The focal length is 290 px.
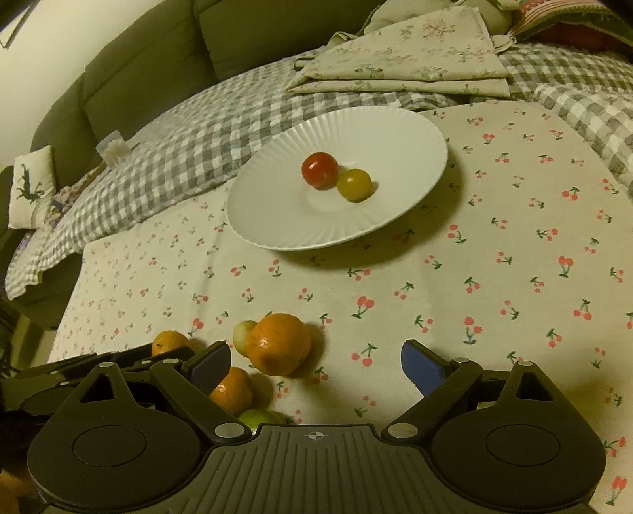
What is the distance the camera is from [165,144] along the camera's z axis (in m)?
0.413

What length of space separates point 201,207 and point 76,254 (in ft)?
1.379

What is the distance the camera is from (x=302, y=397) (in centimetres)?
17.8

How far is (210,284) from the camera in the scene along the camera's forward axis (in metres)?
0.271

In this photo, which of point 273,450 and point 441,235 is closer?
point 273,450

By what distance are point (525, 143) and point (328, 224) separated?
0.208 meters

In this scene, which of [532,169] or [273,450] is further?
[532,169]

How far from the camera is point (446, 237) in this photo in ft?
0.679

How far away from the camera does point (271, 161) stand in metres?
0.309

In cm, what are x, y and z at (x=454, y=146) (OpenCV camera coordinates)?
(13.7, -12.7, 25.4)

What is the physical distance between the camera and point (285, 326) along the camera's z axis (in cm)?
17.9

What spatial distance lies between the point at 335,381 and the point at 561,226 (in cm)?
20.0

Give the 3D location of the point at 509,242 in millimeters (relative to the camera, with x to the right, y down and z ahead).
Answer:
(139, -22, 181)

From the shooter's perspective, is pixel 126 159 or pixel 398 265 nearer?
pixel 398 265

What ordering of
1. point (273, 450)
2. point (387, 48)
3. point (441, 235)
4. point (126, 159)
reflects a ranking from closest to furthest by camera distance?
1. point (273, 450)
2. point (441, 235)
3. point (387, 48)
4. point (126, 159)

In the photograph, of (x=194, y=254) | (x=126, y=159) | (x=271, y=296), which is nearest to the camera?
(x=271, y=296)

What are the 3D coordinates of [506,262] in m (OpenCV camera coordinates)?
(0.131, -0.008, 0.175)

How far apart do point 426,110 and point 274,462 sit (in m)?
0.341

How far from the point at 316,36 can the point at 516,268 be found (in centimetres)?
73.9

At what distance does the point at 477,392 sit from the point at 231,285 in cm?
22.7

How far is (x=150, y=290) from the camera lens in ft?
1.020

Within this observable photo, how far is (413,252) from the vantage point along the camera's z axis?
211 mm

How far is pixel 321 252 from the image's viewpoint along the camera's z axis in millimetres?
245
